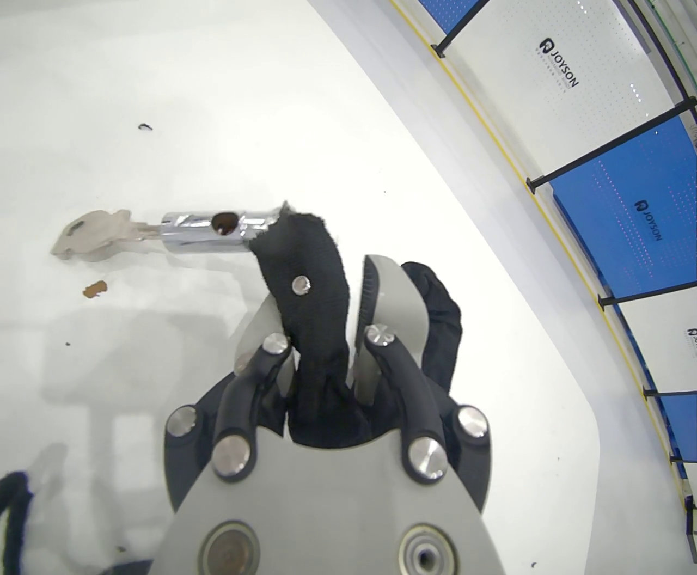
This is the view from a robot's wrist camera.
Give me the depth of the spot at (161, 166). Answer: about 141 mm
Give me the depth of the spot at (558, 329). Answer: about 1747 mm
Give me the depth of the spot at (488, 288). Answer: about 281 mm
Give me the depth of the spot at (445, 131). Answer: about 1679 mm
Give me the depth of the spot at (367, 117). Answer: about 253 mm
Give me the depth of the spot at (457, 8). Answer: about 1850 mm
